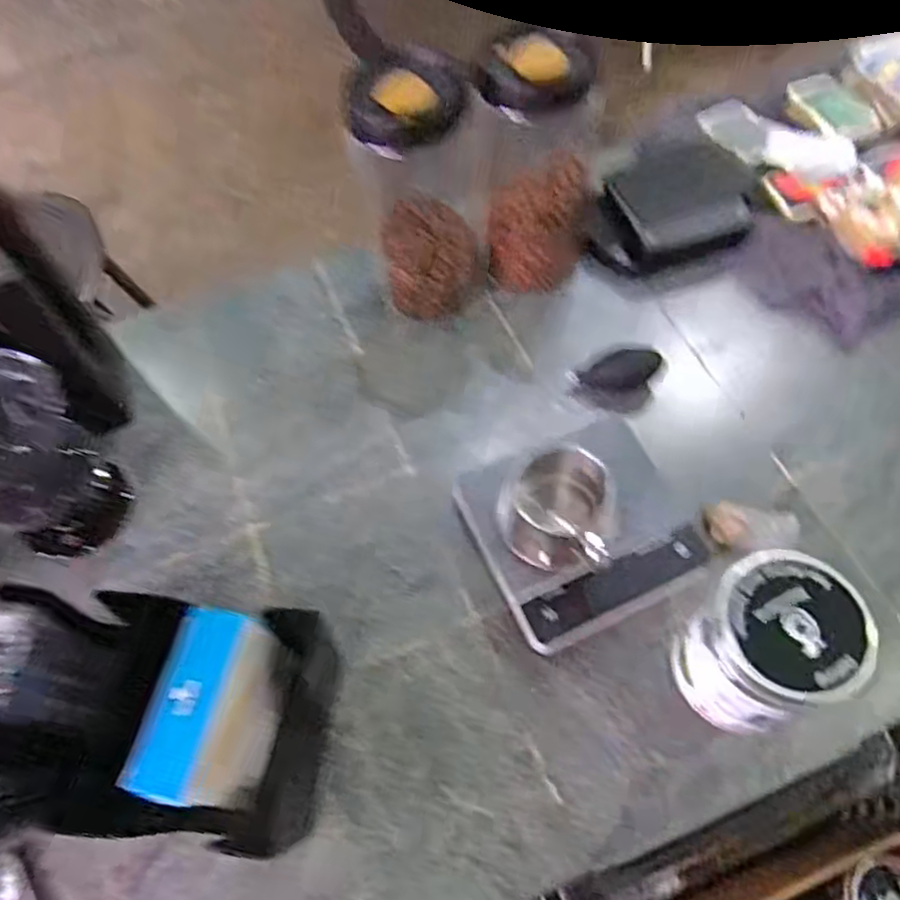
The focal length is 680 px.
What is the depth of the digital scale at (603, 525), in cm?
55.9
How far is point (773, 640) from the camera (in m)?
0.412
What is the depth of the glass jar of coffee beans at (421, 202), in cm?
61.9
